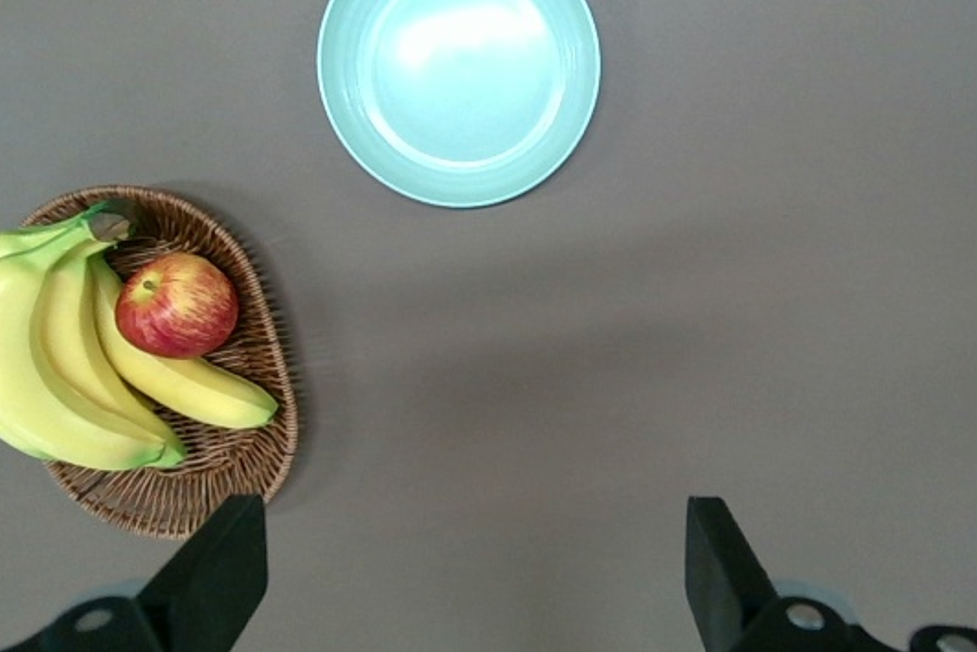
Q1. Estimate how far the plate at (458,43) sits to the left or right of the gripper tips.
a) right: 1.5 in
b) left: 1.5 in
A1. b)

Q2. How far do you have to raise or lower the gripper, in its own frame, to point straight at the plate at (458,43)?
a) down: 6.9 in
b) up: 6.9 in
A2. b)

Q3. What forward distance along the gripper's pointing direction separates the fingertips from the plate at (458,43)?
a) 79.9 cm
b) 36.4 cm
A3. b)

